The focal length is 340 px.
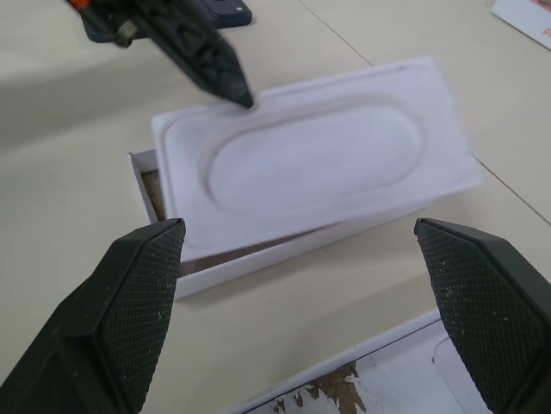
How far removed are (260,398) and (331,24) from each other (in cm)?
36.9

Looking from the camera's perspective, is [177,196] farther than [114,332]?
Yes

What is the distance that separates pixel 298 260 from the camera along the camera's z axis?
0.666 feet

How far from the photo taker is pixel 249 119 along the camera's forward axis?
0.186m

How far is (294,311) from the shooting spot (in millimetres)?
188

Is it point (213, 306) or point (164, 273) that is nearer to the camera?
point (164, 273)

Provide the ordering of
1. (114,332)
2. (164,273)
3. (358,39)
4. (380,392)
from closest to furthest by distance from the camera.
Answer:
1. (114,332)
2. (164,273)
3. (380,392)
4. (358,39)

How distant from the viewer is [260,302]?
0.189 meters

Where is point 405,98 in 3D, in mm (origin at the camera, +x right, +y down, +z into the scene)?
(77, -62, 195)

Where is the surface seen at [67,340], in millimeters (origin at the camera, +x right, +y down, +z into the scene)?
(-33, 22, 54)

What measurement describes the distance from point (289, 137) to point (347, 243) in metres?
0.075

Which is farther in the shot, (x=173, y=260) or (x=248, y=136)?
(x=248, y=136)

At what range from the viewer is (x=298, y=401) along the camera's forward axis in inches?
6.22

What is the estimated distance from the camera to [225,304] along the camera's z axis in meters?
0.186

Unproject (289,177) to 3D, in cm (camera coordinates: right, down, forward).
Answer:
(1.0, -1.6, 18.3)

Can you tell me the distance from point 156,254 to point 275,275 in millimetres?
125

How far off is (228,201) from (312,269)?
0.067m

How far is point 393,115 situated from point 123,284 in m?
0.175

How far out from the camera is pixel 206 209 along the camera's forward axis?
0.557ft

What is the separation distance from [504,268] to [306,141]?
0.446ft

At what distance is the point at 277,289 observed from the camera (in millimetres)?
194

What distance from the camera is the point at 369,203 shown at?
17.7 cm

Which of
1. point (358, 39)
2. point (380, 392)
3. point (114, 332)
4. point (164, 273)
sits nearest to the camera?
point (114, 332)
